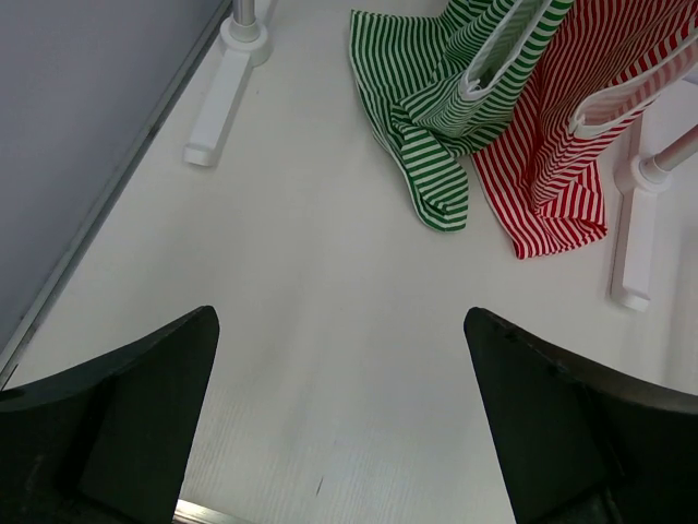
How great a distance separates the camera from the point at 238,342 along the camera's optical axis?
1.307 feet

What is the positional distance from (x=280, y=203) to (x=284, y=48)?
21.8 centimetres

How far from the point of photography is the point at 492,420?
13.1cm

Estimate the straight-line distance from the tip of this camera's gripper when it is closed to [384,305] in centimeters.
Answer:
28.5

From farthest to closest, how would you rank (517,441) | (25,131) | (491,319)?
(25,131) → (491,319) → (517,441)

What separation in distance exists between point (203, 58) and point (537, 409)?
56.8 cm

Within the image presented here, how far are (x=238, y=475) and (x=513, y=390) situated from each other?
0.318 metres

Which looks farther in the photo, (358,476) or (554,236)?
(554,236)

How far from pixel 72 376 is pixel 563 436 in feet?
0.340

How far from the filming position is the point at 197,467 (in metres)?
0.358

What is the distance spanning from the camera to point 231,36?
487 millimetres

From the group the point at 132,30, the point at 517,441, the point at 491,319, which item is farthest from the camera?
the point at 132,30

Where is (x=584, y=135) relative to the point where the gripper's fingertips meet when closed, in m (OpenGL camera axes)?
(0.179, 0.118, -0.171)

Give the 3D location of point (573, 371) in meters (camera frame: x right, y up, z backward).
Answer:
(0.048, -0.023, -0.092)

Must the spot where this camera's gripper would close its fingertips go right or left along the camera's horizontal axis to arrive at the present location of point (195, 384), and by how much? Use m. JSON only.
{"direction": "left", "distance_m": 0.046}

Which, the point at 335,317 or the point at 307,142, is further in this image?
the point at 307,142

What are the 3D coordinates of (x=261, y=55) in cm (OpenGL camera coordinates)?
(-10.7, 25.1, -50.3)

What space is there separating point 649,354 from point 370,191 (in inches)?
13.81

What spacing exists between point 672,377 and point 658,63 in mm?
336

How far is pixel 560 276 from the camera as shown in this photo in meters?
0.473

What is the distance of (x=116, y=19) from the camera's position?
1.329 ft

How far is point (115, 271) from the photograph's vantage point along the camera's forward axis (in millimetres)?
405

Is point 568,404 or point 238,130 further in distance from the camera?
point 238,130

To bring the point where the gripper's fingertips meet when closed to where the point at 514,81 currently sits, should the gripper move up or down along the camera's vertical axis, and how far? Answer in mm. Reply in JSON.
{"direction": "up", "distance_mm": 159}

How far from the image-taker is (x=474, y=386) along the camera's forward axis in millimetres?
416

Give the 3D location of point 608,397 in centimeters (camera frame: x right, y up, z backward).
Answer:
(4.7, -2.4, -7.7)

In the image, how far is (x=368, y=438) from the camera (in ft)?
1.263
